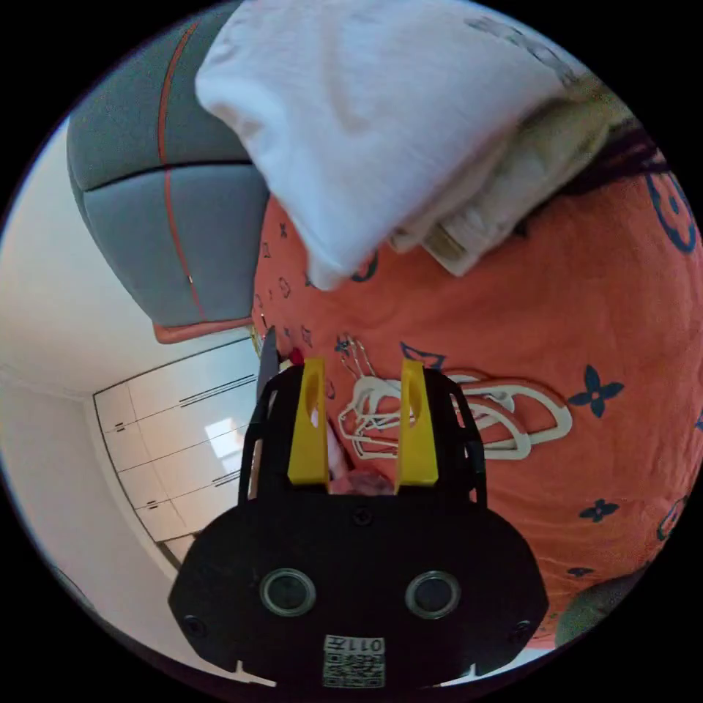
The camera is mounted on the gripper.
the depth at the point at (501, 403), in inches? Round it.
8 inches
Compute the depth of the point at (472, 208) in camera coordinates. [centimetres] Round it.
12 centimetres
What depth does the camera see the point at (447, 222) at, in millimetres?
143 millimetres
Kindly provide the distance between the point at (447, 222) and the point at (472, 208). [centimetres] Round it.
3 centimetres
